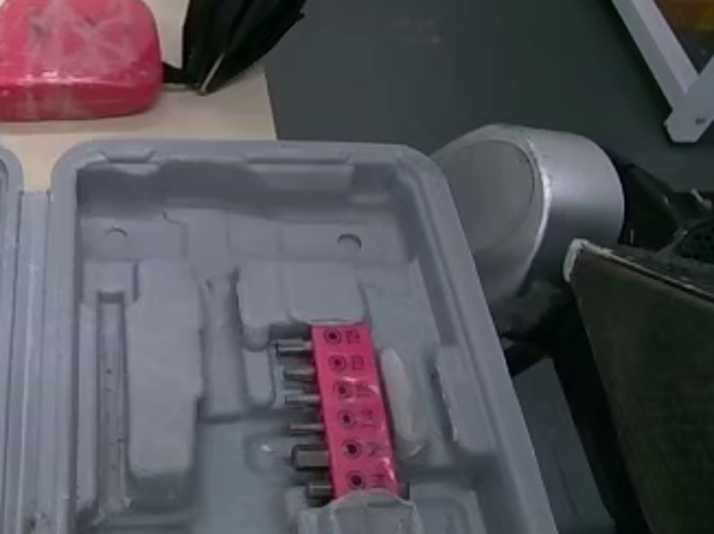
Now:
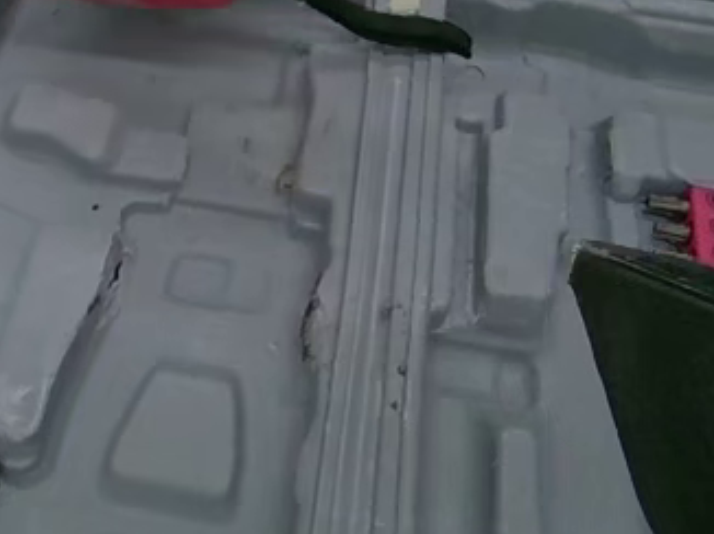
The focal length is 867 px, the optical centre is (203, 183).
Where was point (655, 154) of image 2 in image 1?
[277, 301]
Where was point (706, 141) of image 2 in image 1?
[320, 279]
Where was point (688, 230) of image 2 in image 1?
[313, 370]
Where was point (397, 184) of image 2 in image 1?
[36, 380]
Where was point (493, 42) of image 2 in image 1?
[130, 205]
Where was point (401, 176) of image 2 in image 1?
[40, 370]
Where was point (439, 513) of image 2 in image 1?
out of view
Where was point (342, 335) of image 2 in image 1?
out of view
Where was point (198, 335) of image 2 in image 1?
out of view
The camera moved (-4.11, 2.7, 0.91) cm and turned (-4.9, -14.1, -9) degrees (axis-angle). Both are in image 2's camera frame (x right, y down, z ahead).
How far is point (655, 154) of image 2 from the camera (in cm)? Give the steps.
In image 1: (277, 301)
Lens distortion: small
Corrected for the turn = (277, 301) rotated by (4.9, 14.1, 9) degrees = (484, 258)
Shift in x = 484 - 655 = -171 px
Pixels from centre = 484 - 203 = 281 px
Depth = (focal length · move right - pixels from centre · move ahead) / shift = (867 · (-4.11) - 281 · 0.91) / (-171) = (-3563.37 - 255.71) / (-171) = -3819.08 / (-171) = 22.3 cm
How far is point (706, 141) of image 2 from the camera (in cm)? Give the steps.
In image 1: (320, 279)
Lens distortion: small
Corrected for the turn = (320, 279) rotated by (4.9, 14.1, 9) degrees = (535, 244)
Shift in x = 535 - 706 = -171 px
Pixels from centre = 535 - 203 = 332 px
Depth = (focal length · move right - pixels from centre · move ahead) / shift = (867 · (-4.11) - 332 · 0.91) / (-171) = (-3563.37 - 302.12) / (-171) = -3865.49 / (-171) = 22.6 cm
